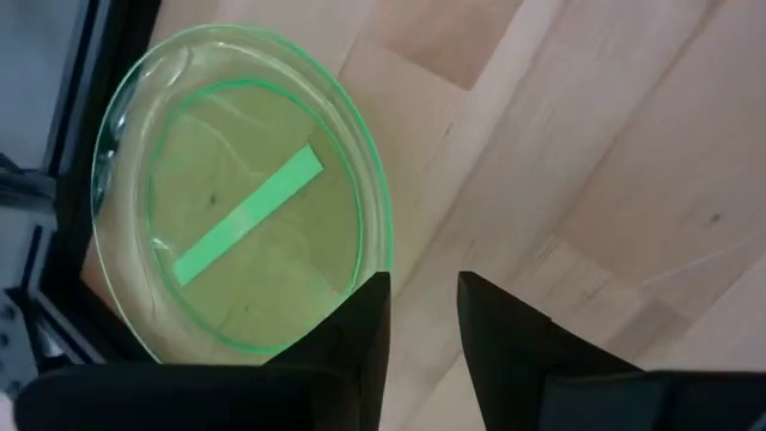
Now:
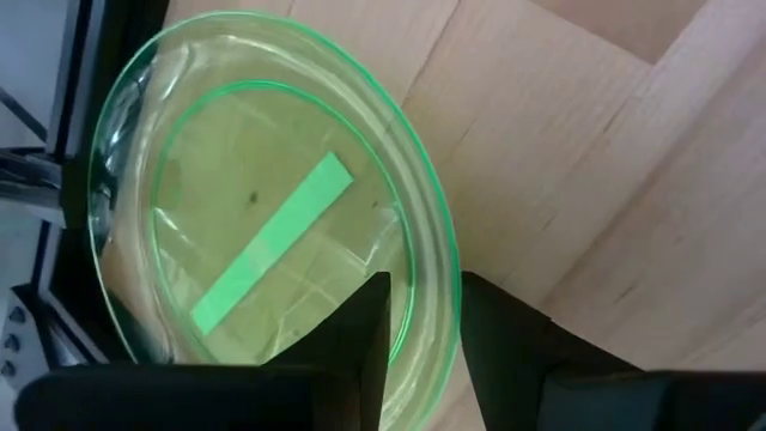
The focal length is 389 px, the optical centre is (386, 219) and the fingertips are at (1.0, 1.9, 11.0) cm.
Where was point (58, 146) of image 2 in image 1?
[52, 164]
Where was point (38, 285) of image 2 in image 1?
[28, 285]
